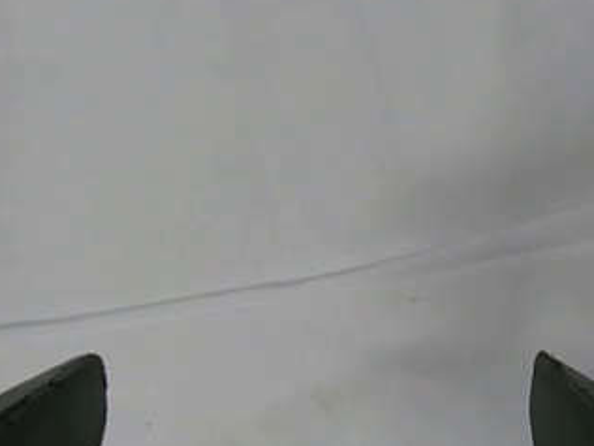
farther from lens, the surface at (x=79, y=51) or the surface at (x=468, y=185):
the surface at (x=79, y=51)
the surface at (x=74, y=428) depth estimate:
133mm
distance camera to the surface at (x=149, y=294):
263mm
camera-to-surface at (x=62, y=57) distance:
276mm
the surface at (x=314, y=59) observed depth:
226mm
the surface at (x=234, y=431) depth from viewpoint:
248mm
distance between the surface at (x=468, y=185) and the surface at (x=314, y=59):
61mm
